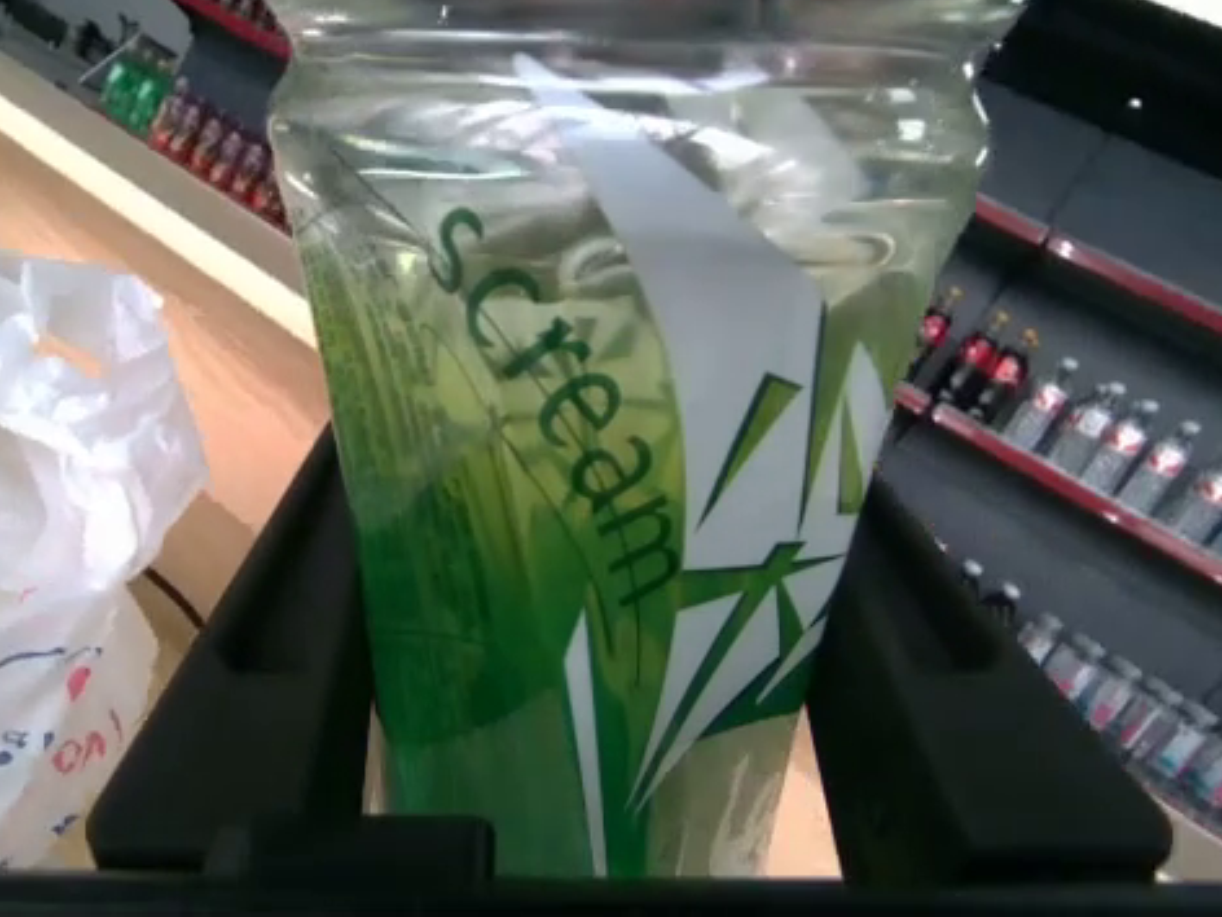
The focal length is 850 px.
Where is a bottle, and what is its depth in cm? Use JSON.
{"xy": [1109, 464], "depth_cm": 169.3}
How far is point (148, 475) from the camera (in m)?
0.278
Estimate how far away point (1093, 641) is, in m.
1.668
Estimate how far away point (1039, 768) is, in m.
0.069
